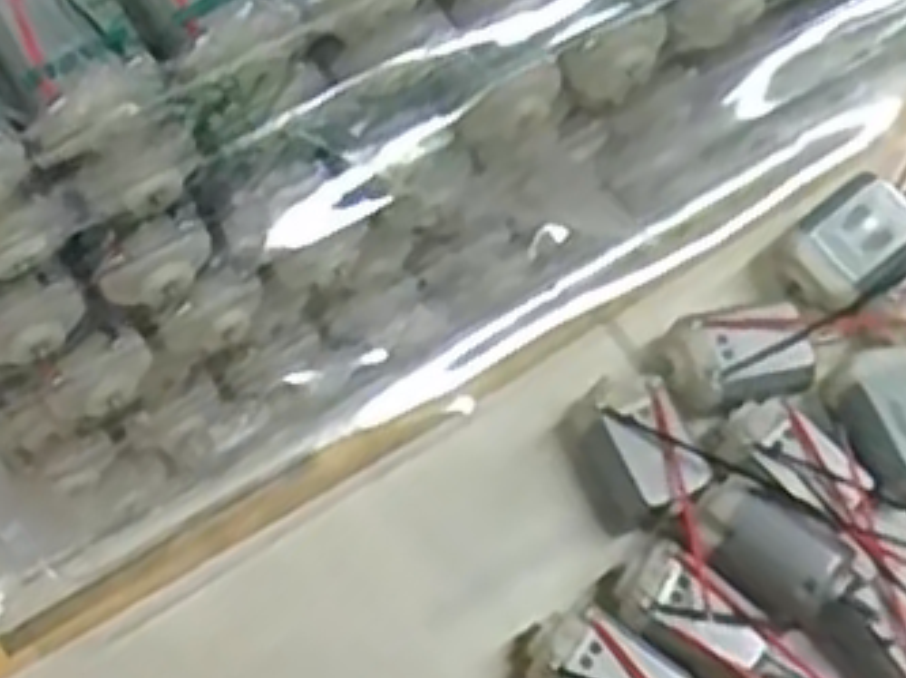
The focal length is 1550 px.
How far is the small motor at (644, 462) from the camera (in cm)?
30.7
